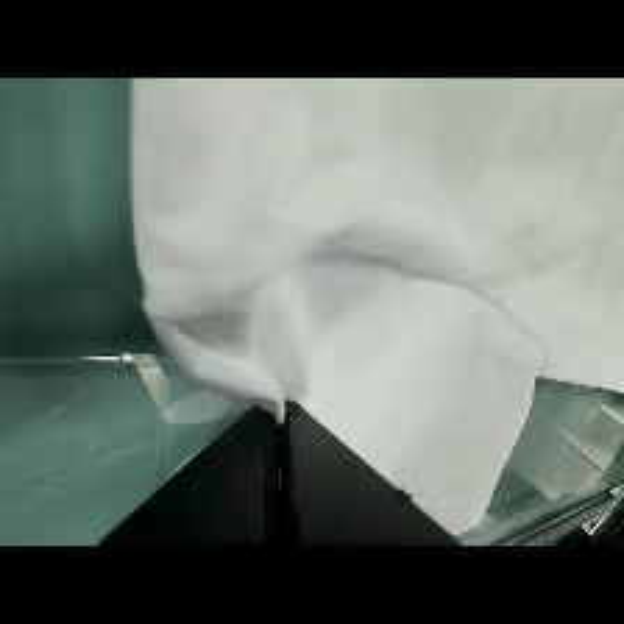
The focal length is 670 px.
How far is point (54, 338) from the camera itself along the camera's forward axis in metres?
0.14

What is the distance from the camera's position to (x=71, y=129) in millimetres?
114

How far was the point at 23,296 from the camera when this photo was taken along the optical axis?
0.413ft

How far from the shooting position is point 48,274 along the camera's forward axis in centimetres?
12.6

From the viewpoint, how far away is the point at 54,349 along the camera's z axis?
13.7cm

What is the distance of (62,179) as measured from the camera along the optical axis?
0.386 ft

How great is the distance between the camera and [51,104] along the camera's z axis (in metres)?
0.11
